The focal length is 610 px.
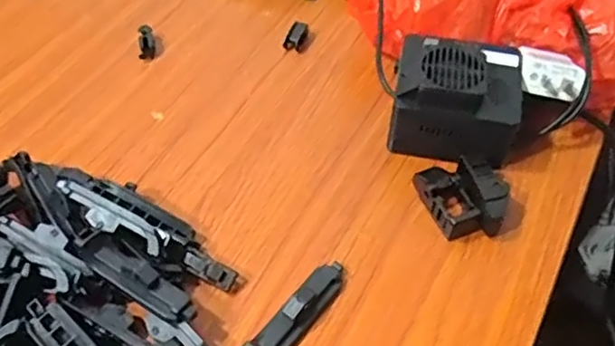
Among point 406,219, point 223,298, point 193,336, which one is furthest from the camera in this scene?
point 406,219

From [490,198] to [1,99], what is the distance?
0.340m

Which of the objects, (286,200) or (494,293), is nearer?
(494,293)

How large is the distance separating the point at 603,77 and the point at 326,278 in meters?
0.240

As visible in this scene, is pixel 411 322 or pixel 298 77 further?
pixel 298 77

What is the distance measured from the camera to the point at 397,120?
1.229 feet

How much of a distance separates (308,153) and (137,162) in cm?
11.3

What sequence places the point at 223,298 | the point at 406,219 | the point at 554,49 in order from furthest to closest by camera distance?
the point at 554,49
the point at 406,219
the point at 223,298

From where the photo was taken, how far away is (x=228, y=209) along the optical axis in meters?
0.373

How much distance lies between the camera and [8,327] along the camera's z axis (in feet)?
0.938

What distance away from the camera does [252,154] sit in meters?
0.402

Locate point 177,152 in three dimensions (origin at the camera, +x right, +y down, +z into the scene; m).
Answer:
(-0.086, -0.014, 0.402)

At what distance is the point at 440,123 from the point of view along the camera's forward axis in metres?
0.370

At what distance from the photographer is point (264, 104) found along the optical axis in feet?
1.413

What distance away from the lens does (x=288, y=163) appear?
0.399m

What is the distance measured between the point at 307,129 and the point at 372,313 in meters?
0.142

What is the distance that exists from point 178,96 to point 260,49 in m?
0.076

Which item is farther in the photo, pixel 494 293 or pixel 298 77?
pixel 298 77

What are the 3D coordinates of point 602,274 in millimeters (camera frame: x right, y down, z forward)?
(268, 92, 550)

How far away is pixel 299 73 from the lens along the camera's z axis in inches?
17.67

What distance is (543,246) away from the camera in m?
0.355

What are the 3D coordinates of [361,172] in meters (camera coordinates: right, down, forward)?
(0.035, 0.000, 0.395)

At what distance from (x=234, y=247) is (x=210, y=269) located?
2.6 centimetres
